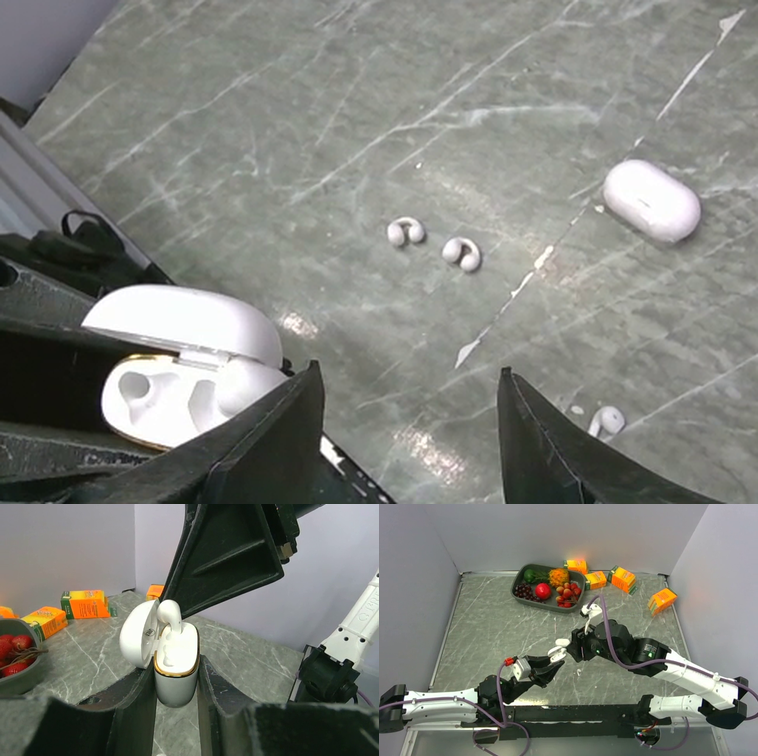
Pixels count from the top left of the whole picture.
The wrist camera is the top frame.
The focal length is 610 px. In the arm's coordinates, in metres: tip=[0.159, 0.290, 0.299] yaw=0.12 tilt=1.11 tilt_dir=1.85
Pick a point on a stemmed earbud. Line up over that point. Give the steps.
Stemmed earbud: at (604, 420)
Where the gripper would land: (552, 418)
Gap right in the image ≈ 0.035 m
Gap up in the image ≈ -0.002 m
Image right, in the arm's axes = (cos(yaw), sin(yaw)) = (cos(0.12), sin(0.12)) = (0.993, 0.120)
Image up, in the arm's axes = (-sin(yaw), cos(yaw)) = (-0.120, 0.993)
Move = gap right × image right + gap up × image up = 0.035 × (0.993, 0.120) + (-0.002) × (-0.120, 0.993) = (0.035, 0.002) m
New position = tip + move = (0.159, 0.290) + (0.035, 0.002) = (0.194, 0.292) m
Length of the move = √(0.035² + 0.002²) = 0.035 m
Already lined up (within 0.02 m)? 0.035 ≥ 0.02, so no
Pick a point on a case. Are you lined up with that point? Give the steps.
Case: at (176, 368)
Where the gripper would land: (552, 418)
Gap right in the image ≈ -0.059 m
Gap up in the image ≈ 0.004 m
Image right, in the arm's axes = (cos(yaw), sin(yaw)) = (cos(0.12), sin(0.12)) = (0.993, 0.120)
Image up, in the arm's axes = (-sin(yaw), cos(yaw)) = (-0.120, 0.993)
Move = gap right × image right + gap up × image up = -0.059 × (0.993, 0.120) + 0.004 × (-0.120, 0.993) = (-0.059, -0.003) m
New position = tip + move = (0.159, 0.290) + (-0.059, -0.003) = (0.100, 0.287) m
Length of the move = √((-0.059)² + (-0.003)²) = 0.059 m
Lined up (within 0.02 m)? 0.059 ≥ 0.02, so no
